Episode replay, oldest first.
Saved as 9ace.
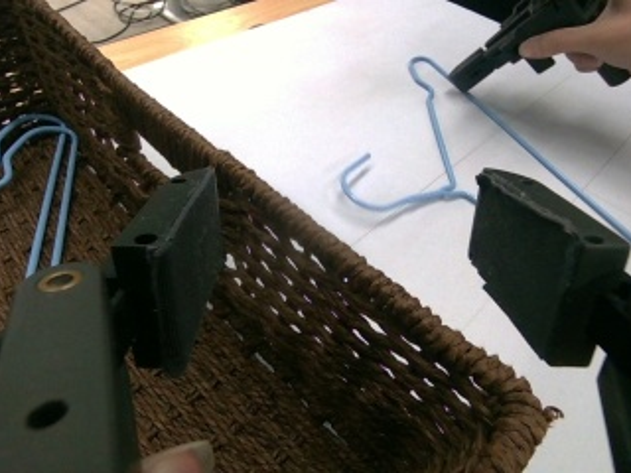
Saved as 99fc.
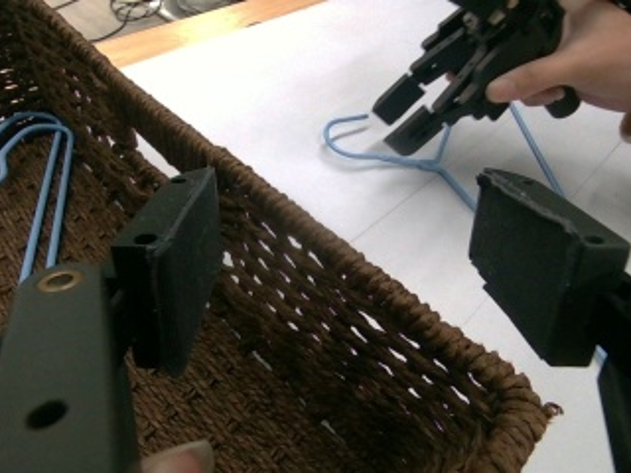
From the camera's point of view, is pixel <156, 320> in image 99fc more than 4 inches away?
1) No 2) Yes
1) No
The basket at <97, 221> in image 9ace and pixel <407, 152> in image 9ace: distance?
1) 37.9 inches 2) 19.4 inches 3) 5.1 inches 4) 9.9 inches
4) 9.9 inches
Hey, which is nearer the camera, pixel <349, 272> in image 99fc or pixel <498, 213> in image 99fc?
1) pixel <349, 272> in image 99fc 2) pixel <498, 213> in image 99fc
2) pixel <498, 213> in image 99fc
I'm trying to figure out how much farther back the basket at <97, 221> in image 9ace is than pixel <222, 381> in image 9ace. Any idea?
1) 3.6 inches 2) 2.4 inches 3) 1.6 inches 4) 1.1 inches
2) 2.4 inches
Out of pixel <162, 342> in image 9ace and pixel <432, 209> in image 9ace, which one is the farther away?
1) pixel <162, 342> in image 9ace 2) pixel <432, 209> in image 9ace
2) pixel <432, 209> in image 9ace
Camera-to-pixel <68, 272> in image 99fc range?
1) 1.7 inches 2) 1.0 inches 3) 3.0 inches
3) 3.0 inches
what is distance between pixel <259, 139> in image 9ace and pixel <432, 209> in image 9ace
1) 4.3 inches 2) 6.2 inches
2) 6.2 inches
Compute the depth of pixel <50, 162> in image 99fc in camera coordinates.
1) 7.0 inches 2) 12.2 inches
2) 12.2 inches
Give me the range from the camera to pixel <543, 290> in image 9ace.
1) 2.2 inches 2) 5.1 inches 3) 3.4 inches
3) 3.4 inches
